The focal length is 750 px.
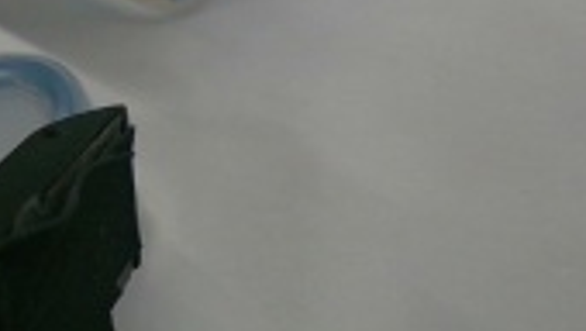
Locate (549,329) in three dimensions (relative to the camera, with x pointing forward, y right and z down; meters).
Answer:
(0.157, 0.055, 0.035)

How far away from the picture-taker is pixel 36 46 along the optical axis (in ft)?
0.77

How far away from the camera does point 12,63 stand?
0.16 meters

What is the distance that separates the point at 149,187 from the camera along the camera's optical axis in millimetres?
198

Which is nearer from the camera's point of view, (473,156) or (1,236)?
(1,236)

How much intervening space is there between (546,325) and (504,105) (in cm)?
5.6

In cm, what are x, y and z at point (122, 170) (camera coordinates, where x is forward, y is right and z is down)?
(9.0, -2.0, 0.0)

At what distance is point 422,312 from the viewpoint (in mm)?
166

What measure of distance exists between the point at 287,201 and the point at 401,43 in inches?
2.15

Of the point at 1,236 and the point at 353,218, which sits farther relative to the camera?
the point at 353,218

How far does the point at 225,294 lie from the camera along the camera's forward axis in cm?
17.9

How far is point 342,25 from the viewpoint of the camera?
21.0 centimetres

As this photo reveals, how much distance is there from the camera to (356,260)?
17.5 cm

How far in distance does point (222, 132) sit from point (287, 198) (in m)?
0.03

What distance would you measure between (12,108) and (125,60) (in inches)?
2.84

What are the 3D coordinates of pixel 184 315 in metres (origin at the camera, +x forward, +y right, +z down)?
(0.179, -0.024, 0.034)

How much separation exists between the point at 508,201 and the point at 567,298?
26 mm

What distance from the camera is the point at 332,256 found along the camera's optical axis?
6.97 inches

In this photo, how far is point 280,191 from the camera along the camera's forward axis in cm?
18.9

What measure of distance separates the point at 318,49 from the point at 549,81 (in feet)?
0.21
